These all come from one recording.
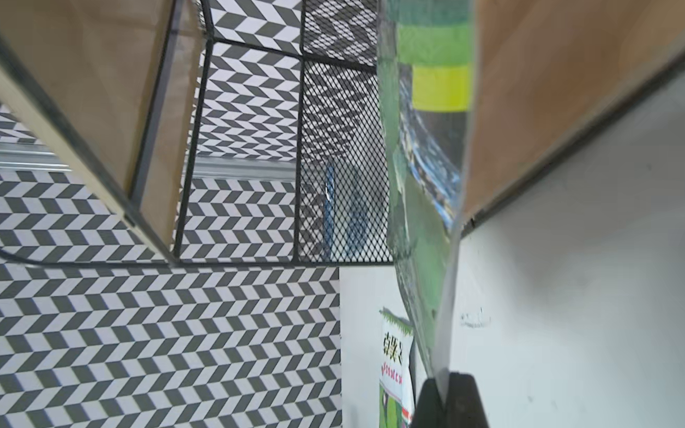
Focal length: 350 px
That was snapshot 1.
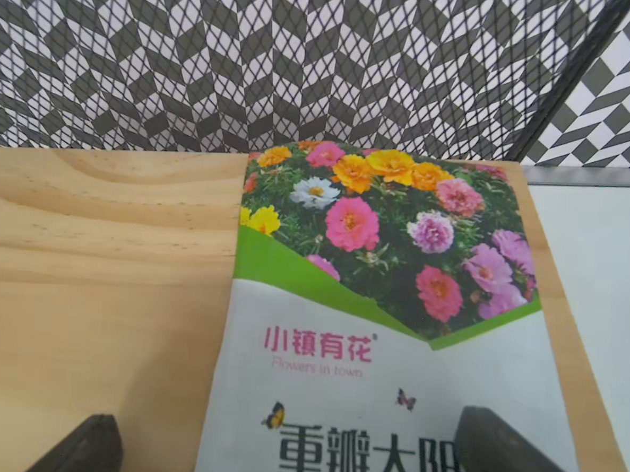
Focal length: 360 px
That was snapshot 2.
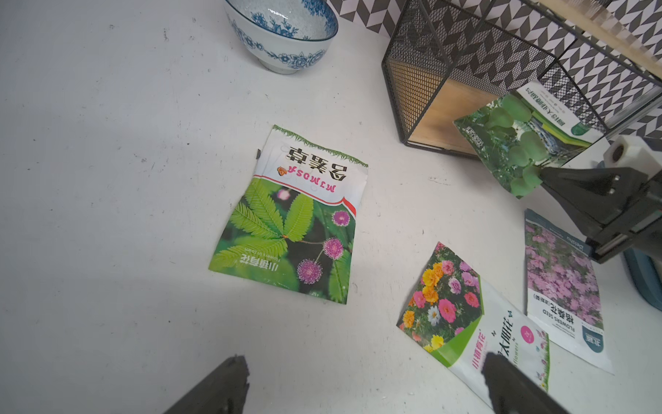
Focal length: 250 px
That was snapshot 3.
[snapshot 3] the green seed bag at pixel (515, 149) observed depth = 28.1 cm.
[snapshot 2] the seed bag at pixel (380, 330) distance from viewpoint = 11.8 cm.
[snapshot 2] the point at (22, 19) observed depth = 22.5 cm.
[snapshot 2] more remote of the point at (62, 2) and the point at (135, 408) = The point at (62, 2).
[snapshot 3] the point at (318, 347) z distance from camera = 17.9 cm.
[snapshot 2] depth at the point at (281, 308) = 11.5 cm.
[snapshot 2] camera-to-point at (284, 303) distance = 11.6 cm.
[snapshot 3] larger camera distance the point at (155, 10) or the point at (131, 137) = The point at (155, 10).
